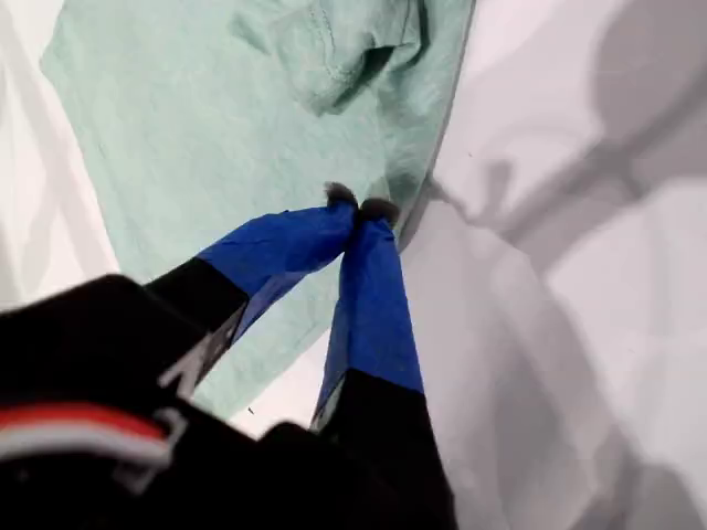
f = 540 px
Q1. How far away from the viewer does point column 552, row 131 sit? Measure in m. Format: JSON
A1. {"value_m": 0.157}

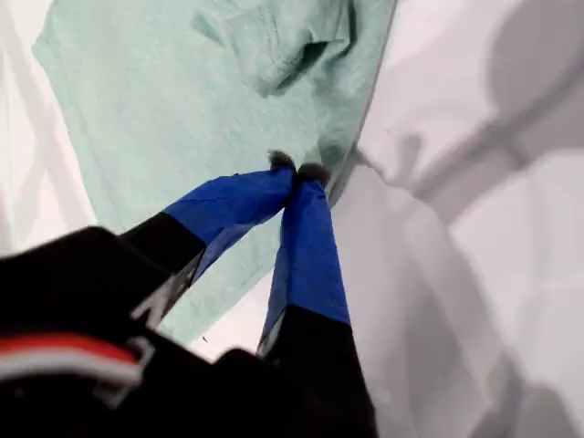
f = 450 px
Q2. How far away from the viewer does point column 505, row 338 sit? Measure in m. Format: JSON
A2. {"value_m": 0.164}

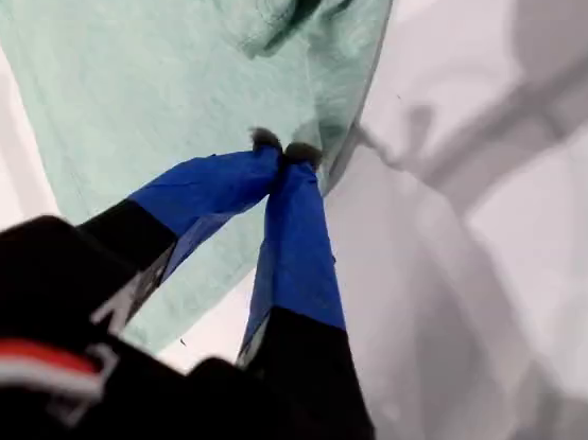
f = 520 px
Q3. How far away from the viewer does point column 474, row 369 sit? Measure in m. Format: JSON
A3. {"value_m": 0.179}

